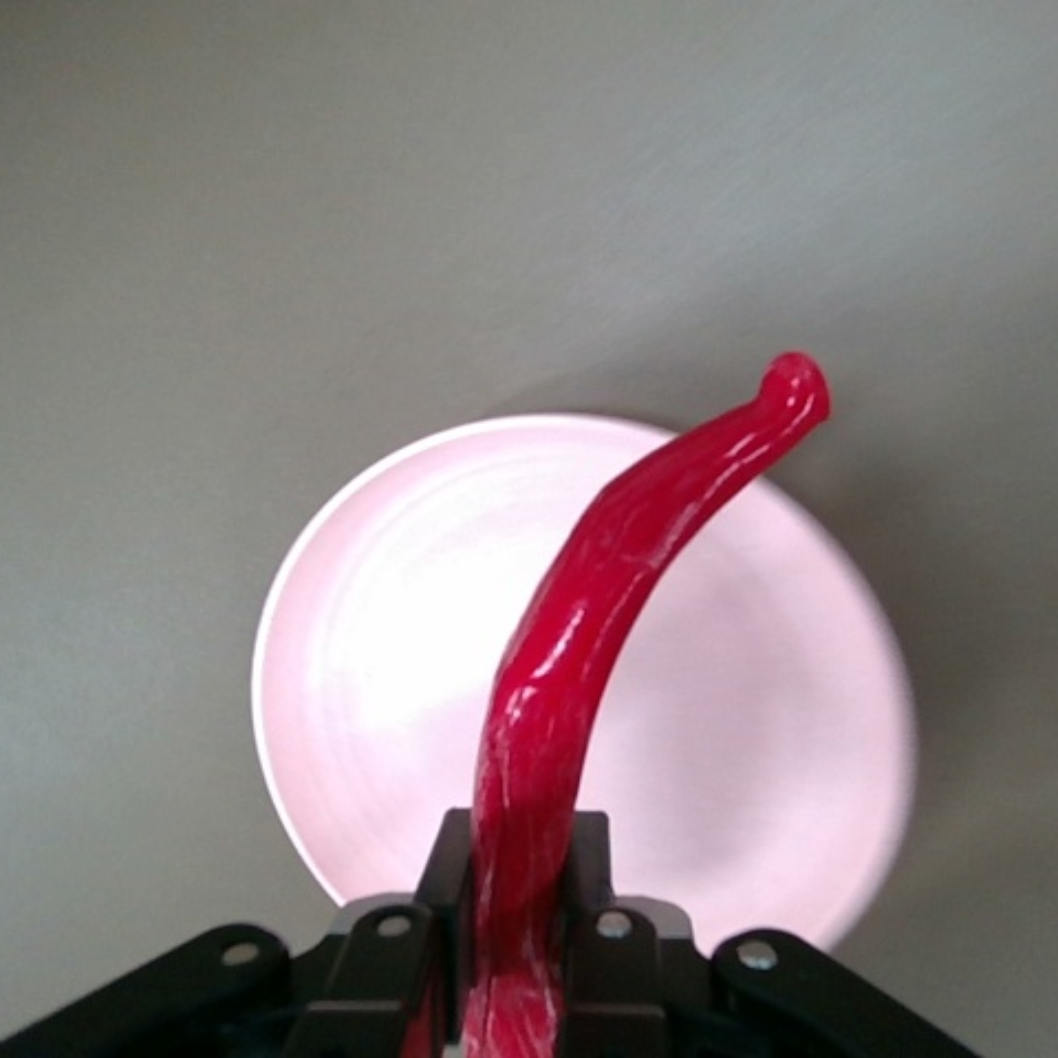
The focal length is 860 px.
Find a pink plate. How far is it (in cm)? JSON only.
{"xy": [340, 662], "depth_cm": 27.7}
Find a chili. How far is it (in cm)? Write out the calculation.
Location: (594, 640)
Opposite edges: (463, 1005), (715, 420)
Span in pixels = sqrt((715 - 463)**2 + (1005 - 420)**2) = 637 px
True span ~ 10.4 cm
Depth = focal length * true span / span in pixels = 860 * 10.4 / 637 = 14.0 cm
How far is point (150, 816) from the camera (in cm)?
32.0
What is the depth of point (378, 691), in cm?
27.9
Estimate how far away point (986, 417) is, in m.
0.232
